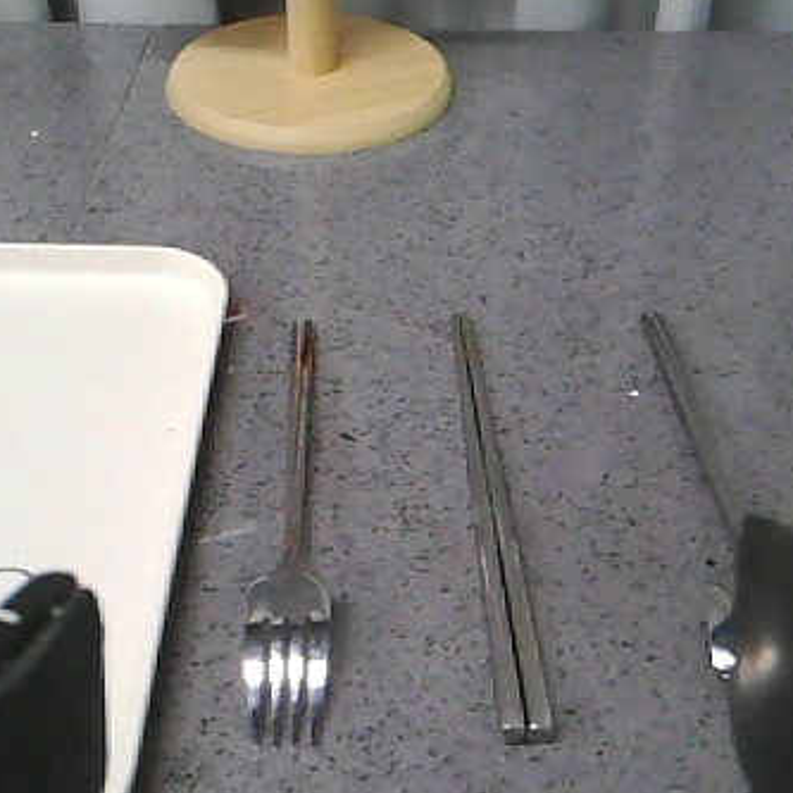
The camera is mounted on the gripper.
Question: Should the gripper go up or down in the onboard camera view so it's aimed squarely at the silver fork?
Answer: Down, as the camera sees it.

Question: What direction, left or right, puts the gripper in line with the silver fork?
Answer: The answer is left.

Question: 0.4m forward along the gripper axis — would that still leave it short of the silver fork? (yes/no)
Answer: no

